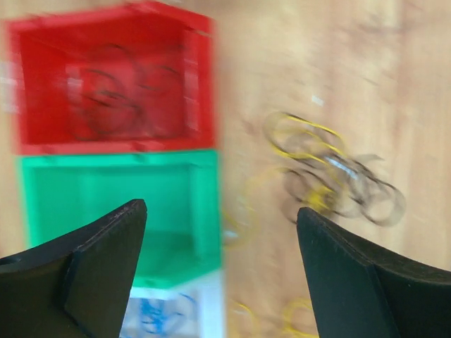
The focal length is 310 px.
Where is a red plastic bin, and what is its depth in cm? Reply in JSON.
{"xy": [111, 65], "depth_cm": 32.9}
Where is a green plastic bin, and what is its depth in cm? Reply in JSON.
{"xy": [78, 186], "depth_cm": 34.6}
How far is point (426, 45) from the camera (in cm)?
27.5
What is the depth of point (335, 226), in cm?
11.4
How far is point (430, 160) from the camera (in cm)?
28.7
